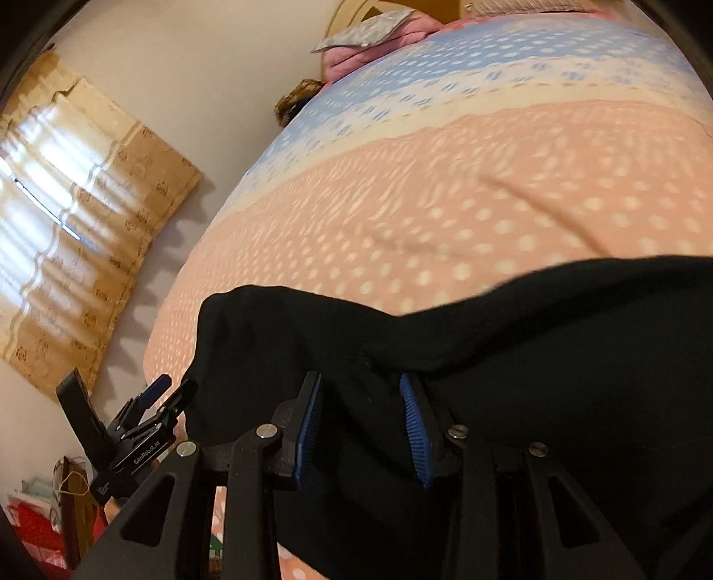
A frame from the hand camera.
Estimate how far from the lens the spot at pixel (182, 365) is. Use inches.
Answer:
12.2
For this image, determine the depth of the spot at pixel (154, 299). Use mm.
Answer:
1177
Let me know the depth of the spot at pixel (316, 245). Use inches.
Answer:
9.7
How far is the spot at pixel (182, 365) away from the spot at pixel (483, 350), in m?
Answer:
0.361
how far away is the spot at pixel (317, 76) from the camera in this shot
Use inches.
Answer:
52.7
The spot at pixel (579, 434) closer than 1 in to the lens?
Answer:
nope
